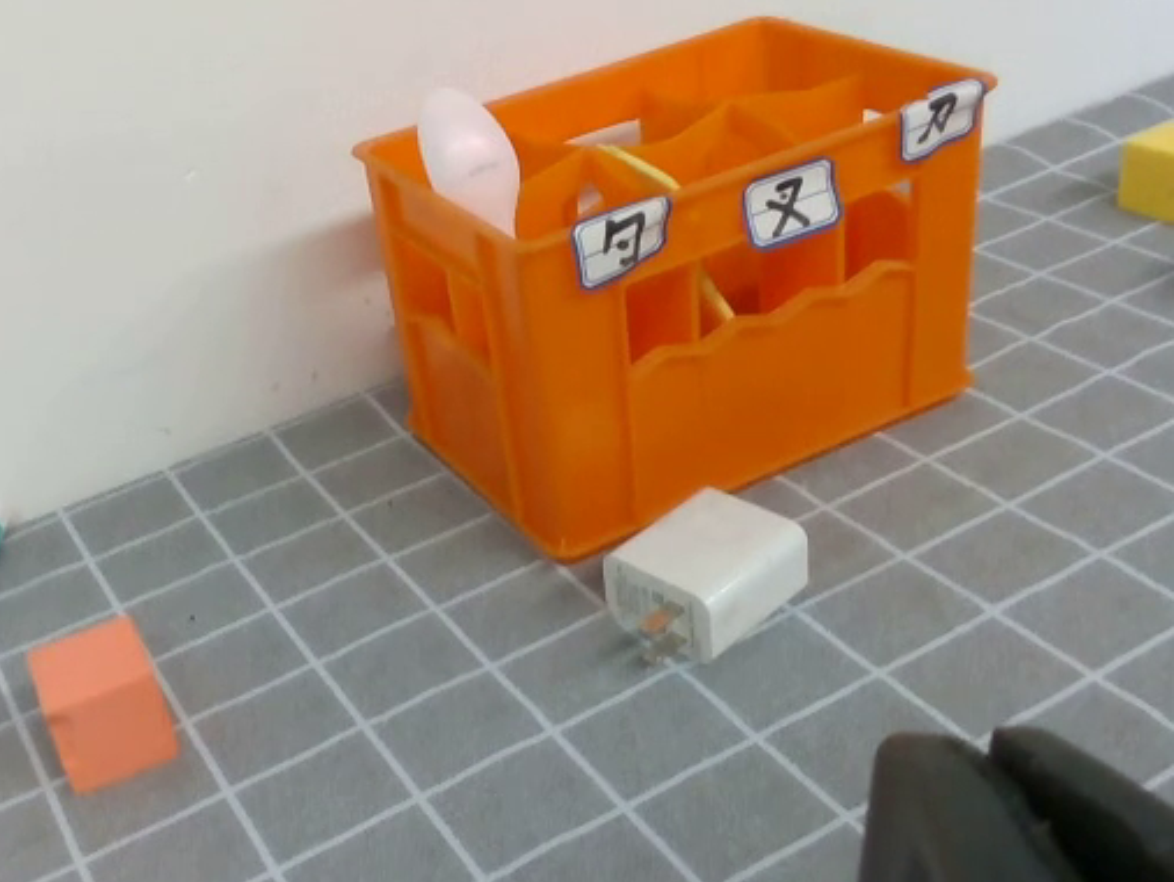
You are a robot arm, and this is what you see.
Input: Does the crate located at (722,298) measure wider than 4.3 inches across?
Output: yep
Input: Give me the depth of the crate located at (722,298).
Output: 0.533 meters
